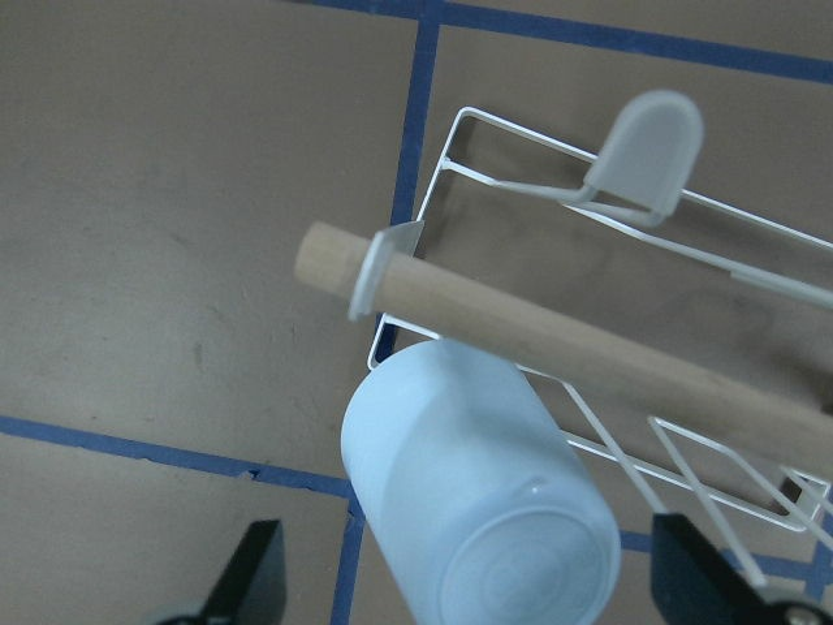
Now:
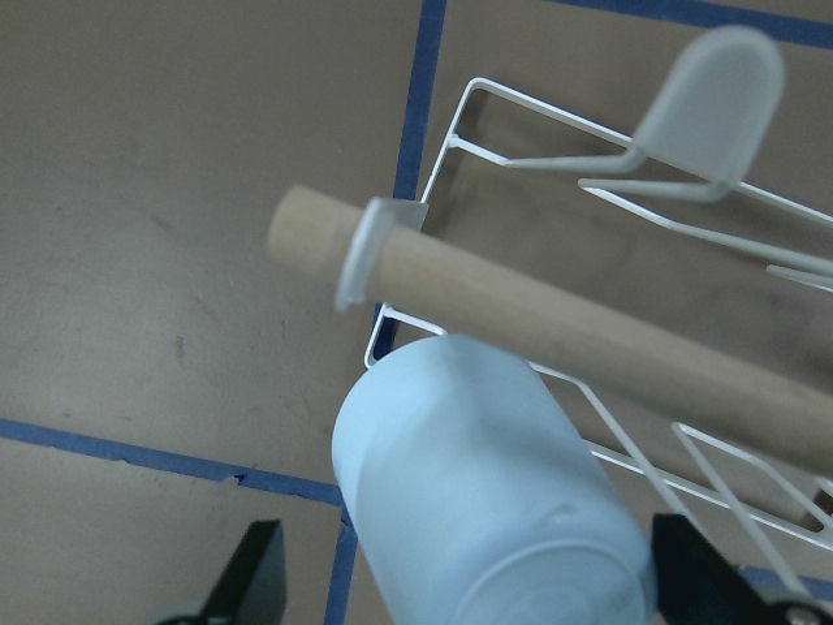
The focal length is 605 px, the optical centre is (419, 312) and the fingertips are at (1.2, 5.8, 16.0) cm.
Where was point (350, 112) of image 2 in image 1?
[352, 138]
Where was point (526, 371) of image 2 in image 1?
[512, 371]
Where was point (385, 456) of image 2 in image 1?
[388, 446]
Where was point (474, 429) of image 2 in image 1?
[463, 418]
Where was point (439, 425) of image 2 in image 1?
[433, 417]
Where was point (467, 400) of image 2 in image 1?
[458, 395]
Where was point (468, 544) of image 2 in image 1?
[457, 512]
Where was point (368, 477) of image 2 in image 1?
[373, 464]
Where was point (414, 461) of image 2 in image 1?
[412, 448]
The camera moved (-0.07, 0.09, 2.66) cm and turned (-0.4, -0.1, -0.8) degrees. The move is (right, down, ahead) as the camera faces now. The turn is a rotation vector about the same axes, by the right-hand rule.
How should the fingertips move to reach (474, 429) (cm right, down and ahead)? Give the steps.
In image 1: (463, 418)
Lens distortion: small
Without the rotation = (463, 418) rotated by (0.4, 0.1, 0.8) degrees = (463, 414)
Parallax in y = 414 − 429 = -15 px
Pixels from centre = 414 − 312 = 102 px
Depth = (focal length × move down − pixels from centre × move ahead) / parallax = (605 × 0.09 − 102 × 2.66) / (-15) = (54.45 − 271.32) / (-15) = -216.87 / (-15) = 14.5 cm
Right of the camera = (x − centre x) × depth / focal length = (474 − 419) × 14.5 / 605 = 1.3 cm
Down from the camera = (y − centre y) × depth / focal length = (429 − 312) × 14.5 / 605 = 2.8 cm
From the fingertips = (right, down, depth) − fingertips = (1.3, 2.8, 14.5) − (1.2, 5.8, 16.0) = (0.1, -3.0, -1.5) cm
Between the fingers? no
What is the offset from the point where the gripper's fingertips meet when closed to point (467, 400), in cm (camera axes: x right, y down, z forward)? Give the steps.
In image 1: (458, 395)
Lens distortion: small
Without the rotation = (458, 395) rotated by (0.4, 0.1, 0.8) degrees = (458, 391)
Parallax in x = 458 − 467 = -9 px, too small to triangulate
Depth by eye ≈ 15.6 cm
Right of the camera = (x − centre x) × depth / focal length = (467 − 419) × 15.6 / 605 = 1.2 cm
Down from the camera = (y − centre y) × depth / focal length = (400 − 312) × 15.6 / 605 = 2.3 cm
From the fingertips = (right, down, depth) − fingertips = (1.2, 2.3, 15.6) − (1.2, 5.8, 16.0) = (0.0, -3.5, -0.4) cm
Between the fingers? no
